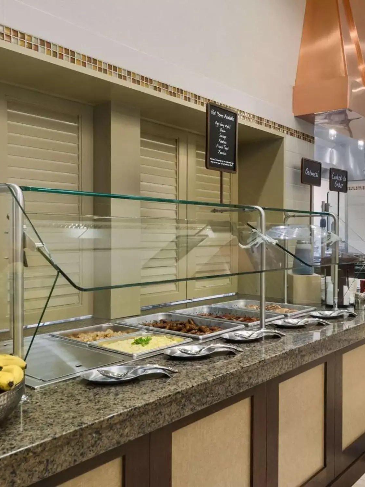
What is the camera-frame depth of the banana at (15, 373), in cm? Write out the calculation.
Edge pixels: (4, 365), (19, 383)
Actual size parallel to the image plane ~ 5.8 cm
Apparent size = sqrt((19 - 4)**2 + (383 - 365)**2) = 23 px
Focal length ~ 470 px
Depth = focal length * actual size / apparent size = 470 * 5.8 / 23 = 118.5 cm
